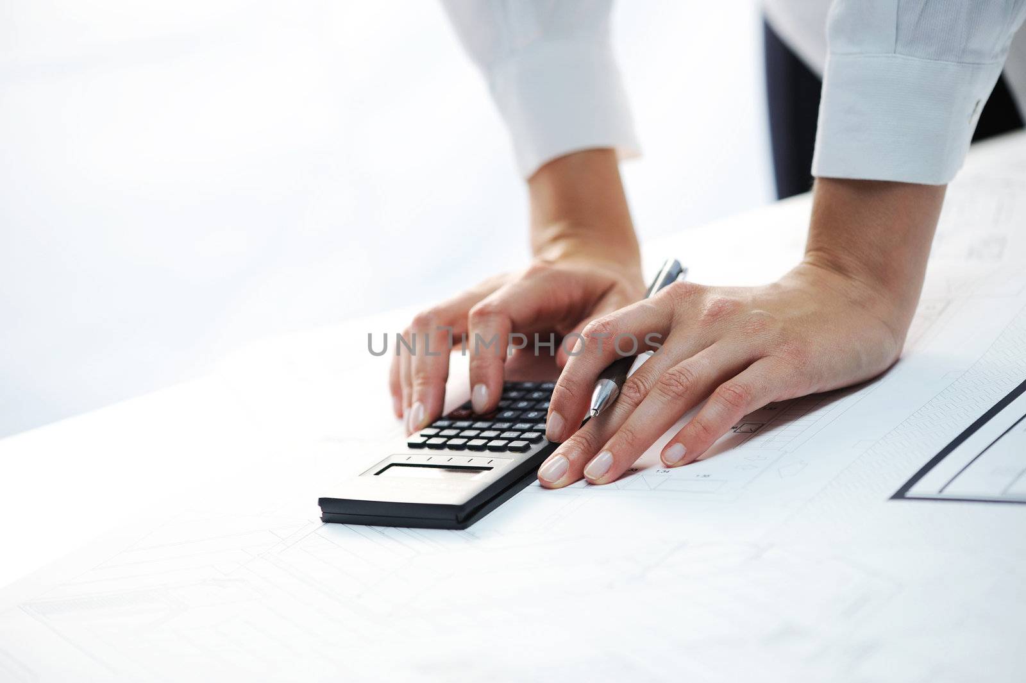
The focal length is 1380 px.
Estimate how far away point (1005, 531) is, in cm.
49.5
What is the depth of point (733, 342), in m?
0.63
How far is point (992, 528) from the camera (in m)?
0.50
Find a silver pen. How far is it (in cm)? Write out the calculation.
Location: (624, 363)
Endpoints: (583, 422), (675, 258)
Apparent size = √((675 − 583)² + (422 − 258)²) = 188 px
Physical size ≈ 8.7 cm
Distance = focal length × physical size ÷ apparent size = 1380 × 8.7 ÷ 188 = 63.9 cm
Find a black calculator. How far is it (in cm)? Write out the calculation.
Location: (451, 465)
Endpoints: (326, 521), (544, 421)
Apparent size = √((544 − 326)² + (521 − 421)²) = 240 px
Physical size ≈ 10.5 cm
Distance = focal length × physical size ÷ apparent size = 1380 × 10.5 ÷ 240 = 60.4 cm
